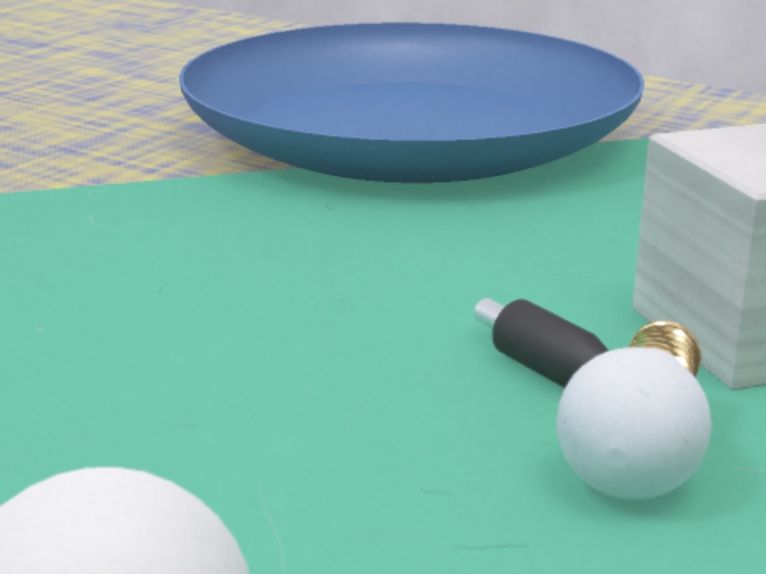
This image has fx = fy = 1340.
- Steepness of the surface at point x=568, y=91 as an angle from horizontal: 33 degrees
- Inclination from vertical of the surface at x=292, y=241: 90 degrees
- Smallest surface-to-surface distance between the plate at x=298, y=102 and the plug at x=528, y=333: 7.8 cm
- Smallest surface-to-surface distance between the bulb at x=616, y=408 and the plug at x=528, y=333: 0.5 cm
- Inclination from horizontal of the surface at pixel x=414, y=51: 43 degrees
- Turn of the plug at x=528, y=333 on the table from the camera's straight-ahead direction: 36 degrees
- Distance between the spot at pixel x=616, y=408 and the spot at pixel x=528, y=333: 5.4 cm
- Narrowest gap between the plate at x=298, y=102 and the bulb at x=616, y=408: 11.5 cm
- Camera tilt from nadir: 67 degrees
